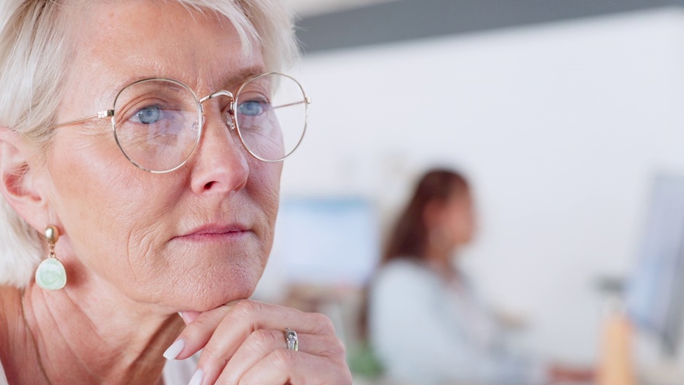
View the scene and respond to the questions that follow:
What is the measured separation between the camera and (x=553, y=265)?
509 centimetres

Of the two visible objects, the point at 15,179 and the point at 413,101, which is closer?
the point at 15,179

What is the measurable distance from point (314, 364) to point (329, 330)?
0.07 metres

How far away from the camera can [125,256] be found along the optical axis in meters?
0.99

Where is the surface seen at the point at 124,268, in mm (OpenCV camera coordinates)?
(-262, 91, 999)

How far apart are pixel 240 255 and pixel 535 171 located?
4.25 metres

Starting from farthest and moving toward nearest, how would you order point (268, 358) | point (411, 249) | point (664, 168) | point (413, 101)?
point (413, 101) → point (664, 168) → point (411, 249) → point (268, 358)

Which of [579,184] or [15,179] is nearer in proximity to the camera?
[15,179]

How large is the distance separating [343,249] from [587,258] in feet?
4.87

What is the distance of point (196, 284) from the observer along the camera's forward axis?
39.4 inches

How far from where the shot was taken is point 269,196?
109 cm

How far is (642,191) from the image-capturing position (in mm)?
4655

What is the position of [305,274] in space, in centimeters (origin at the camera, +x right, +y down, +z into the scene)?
(-20, 46, 468)

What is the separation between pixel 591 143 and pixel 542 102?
0.40 meters

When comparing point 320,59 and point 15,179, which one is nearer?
point 15,179

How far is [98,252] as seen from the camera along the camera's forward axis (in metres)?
1.01

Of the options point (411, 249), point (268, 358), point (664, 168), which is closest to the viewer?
point (268, 358)

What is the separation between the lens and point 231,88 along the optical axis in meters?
1.03

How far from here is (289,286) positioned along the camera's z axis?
4.85m

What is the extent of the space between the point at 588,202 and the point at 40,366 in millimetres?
4198

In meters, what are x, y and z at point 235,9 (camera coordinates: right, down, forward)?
(-0.13, -0.23, 1.05)

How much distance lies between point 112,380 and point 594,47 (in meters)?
4.12

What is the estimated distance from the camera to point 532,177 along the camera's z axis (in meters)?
5.09
